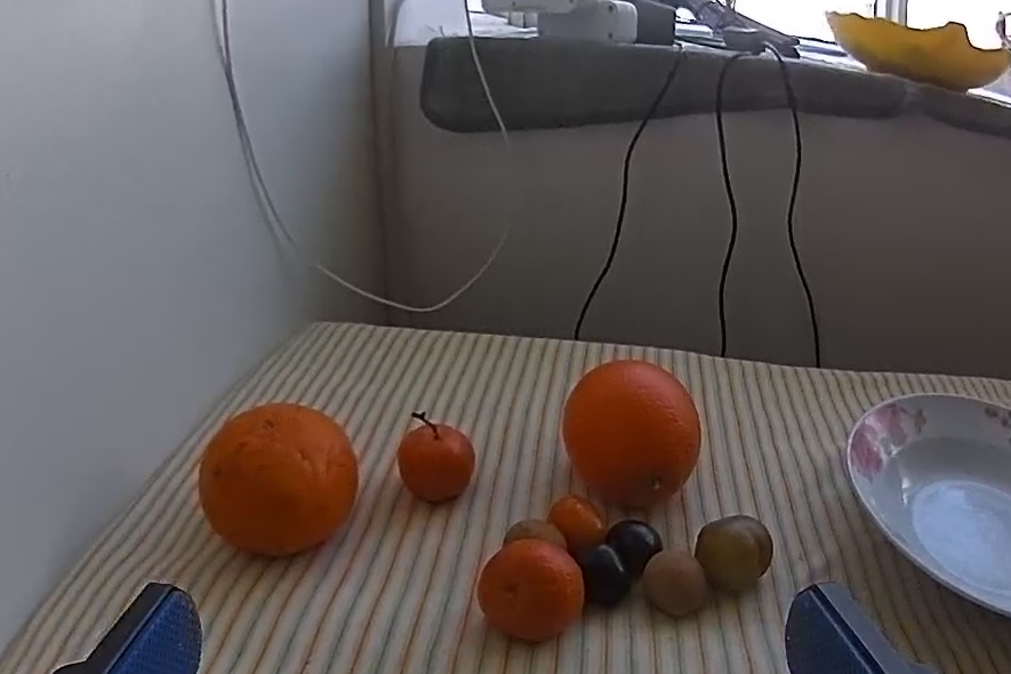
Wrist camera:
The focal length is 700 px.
- Locate a brown kiwi and estimate the distance from the camera (centimetres).
= (673, 582), 27 centimeters
- Locate a tiny orange fruit and estimate the distance from the camera (centimetres).
= (576, 519), 30 centimeters
- To grasp the mandarin at (531, 587), what opening width is needed in centimetres? Round it. Number only.
= 4
- Check whether the camera can see a large orange.
= yes
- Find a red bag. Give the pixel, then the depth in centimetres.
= no red bag in view
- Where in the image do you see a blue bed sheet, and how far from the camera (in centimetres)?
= blue bed sheet not visible
